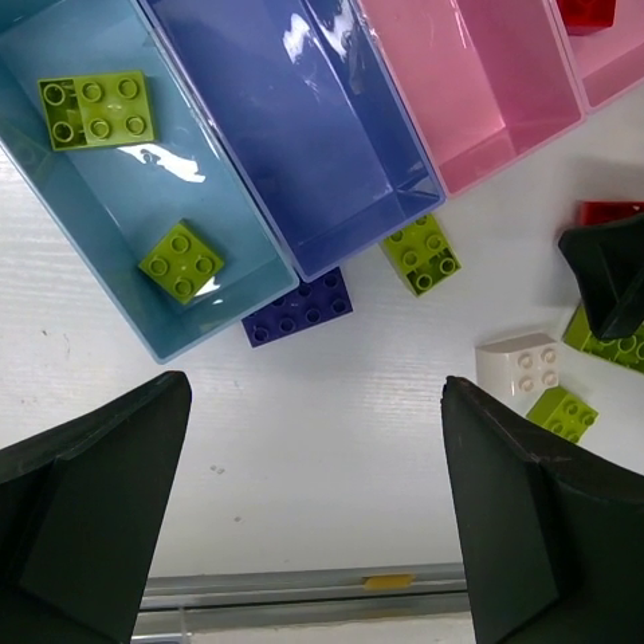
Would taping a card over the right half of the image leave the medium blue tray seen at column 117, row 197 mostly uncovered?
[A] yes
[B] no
A
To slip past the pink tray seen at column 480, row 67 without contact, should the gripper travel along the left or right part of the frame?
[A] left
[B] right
A
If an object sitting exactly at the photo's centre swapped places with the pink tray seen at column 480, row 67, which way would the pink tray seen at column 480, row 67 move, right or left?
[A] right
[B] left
B
